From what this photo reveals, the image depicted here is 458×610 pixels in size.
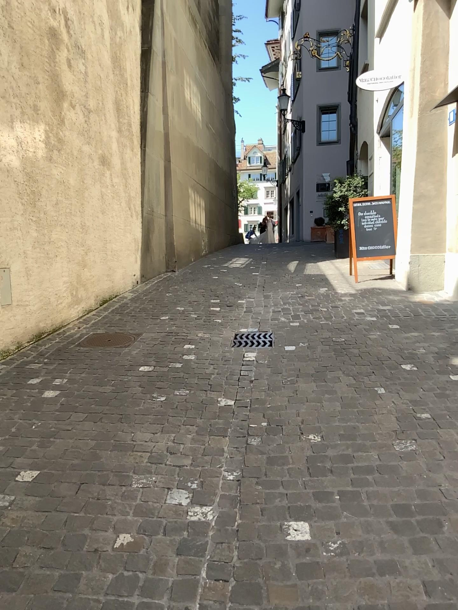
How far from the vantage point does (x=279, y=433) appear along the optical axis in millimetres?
2811

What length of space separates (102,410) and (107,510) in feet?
3.39

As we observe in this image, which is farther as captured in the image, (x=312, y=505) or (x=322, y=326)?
(x=322, y=326)

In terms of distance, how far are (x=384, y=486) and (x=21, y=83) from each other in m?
4.24

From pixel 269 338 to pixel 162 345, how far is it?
968 mm

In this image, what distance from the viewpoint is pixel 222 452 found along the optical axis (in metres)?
2.63

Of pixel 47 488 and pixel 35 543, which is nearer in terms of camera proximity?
pixel 35 543

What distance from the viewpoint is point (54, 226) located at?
485 centimetres

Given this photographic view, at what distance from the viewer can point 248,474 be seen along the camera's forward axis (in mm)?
2422

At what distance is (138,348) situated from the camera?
14.5 feet

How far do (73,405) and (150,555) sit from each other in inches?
59.0

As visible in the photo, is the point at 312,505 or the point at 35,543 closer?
the point at 35,543

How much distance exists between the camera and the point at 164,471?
2.44 meters

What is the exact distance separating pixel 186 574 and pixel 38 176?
3798mm

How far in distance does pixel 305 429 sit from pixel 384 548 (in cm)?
99

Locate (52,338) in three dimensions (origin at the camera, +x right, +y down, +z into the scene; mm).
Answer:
(-1635, 324, 4691)

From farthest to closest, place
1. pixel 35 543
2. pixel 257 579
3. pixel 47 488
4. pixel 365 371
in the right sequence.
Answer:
1. pixel 365 371
2. pixel 47 488
3. pixel 35 543
4. pixel 257 579

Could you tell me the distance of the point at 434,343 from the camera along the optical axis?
13.7 ft

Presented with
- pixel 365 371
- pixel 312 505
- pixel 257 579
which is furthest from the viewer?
pixel 365 371

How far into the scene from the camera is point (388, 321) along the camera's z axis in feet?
16.1

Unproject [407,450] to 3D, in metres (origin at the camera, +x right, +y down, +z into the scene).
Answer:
(0.89, 0.73, 2.54)

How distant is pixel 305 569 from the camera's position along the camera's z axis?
1804 mm

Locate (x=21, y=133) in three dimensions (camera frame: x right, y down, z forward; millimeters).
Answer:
(-1761, -1436, 4301)
